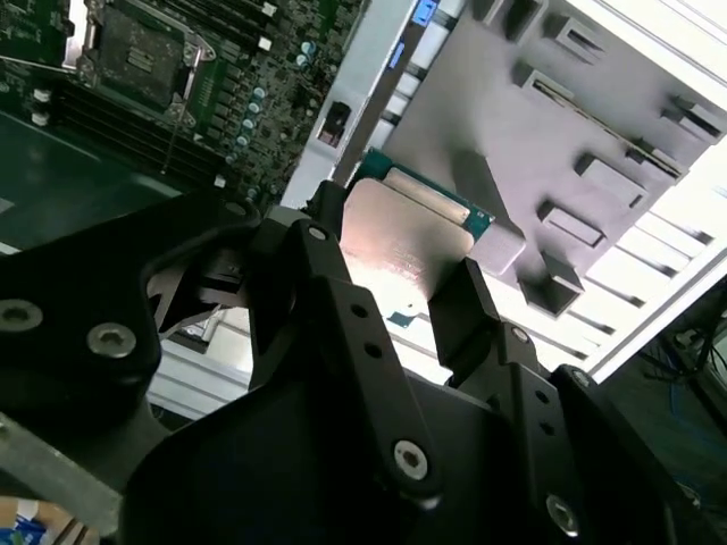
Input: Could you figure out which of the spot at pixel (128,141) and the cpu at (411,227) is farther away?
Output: spot at pixel (128,141)
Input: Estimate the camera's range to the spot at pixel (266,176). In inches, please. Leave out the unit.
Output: 14.9
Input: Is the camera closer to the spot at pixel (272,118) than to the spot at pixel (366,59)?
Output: Nope
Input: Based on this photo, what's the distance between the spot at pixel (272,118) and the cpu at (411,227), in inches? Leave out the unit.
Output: 9.9
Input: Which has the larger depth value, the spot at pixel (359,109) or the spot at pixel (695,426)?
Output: spot at pixel (695,426)
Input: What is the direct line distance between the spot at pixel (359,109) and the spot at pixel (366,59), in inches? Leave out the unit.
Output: 0.8
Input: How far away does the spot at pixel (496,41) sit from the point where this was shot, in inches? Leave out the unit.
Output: 12.7
